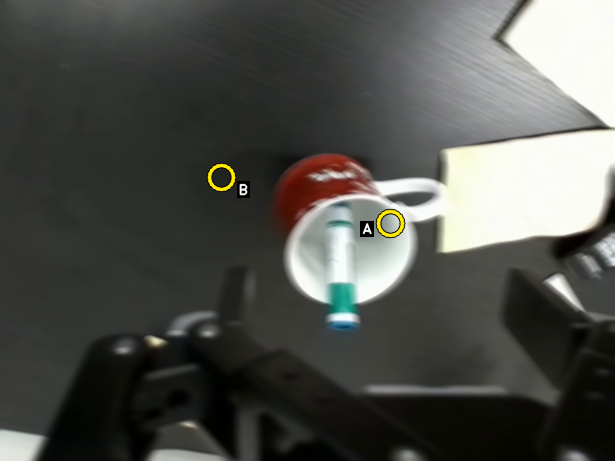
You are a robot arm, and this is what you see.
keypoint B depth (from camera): 0.400 metres
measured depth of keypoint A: 0.376 metres
